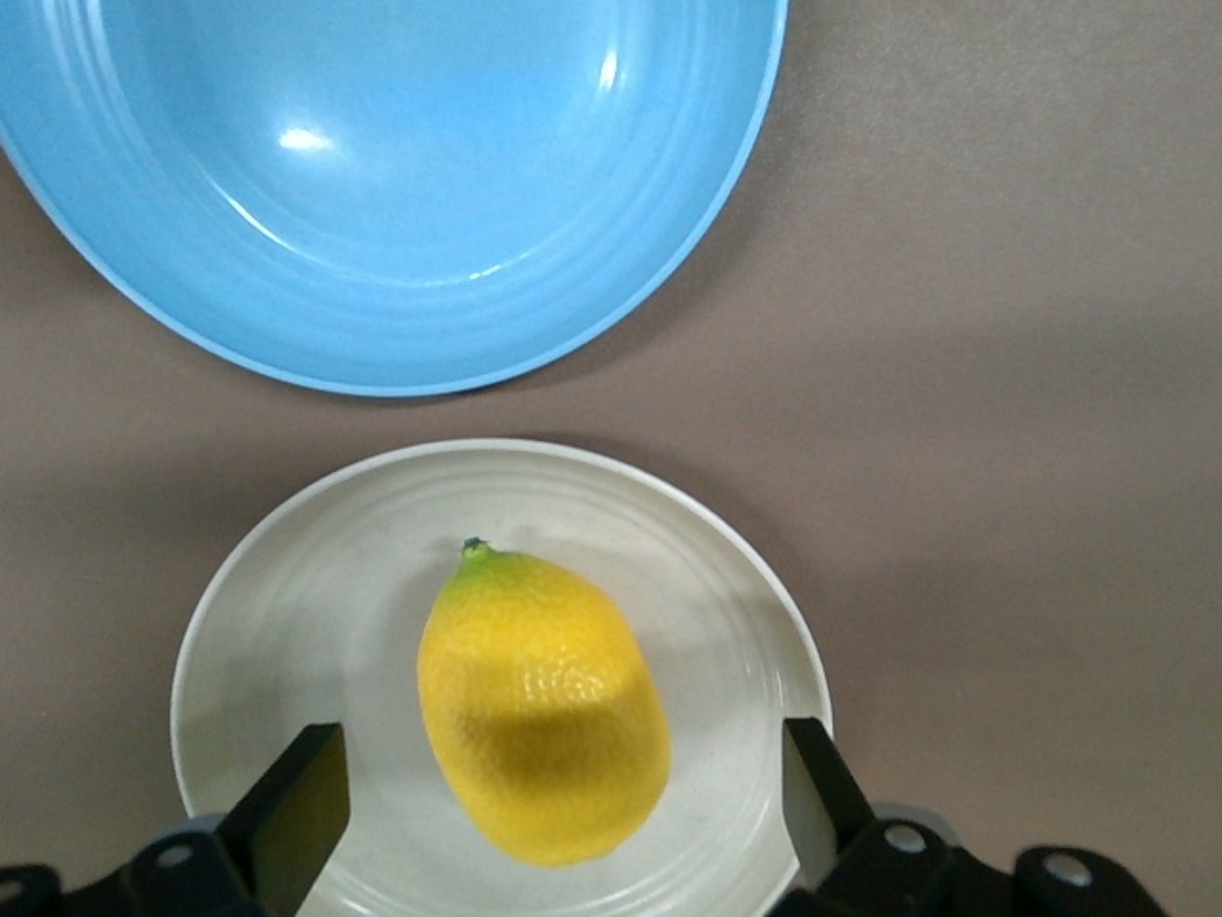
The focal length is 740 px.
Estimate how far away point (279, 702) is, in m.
0.222
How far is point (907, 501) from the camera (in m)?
0.223
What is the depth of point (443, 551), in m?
0.215
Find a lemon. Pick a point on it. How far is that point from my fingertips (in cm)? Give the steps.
Where the fingertips would meet: at (567, 730), depth ≈ 16.4 cm
Lemon: at (541, 705), depth ≈ 17.3 cm
Forward = object depth - fingertip depth = 17.3 - 16.4 = 0.9 cm
Right of the fingertips ≈ -0.7 cm
Down from the fingertips ≈ -0.2 cm
Straight-line distance = √(forward² + right² + down²) = √(0.9² + (-0.7)² + (-0.2)²) = 1.2 cm
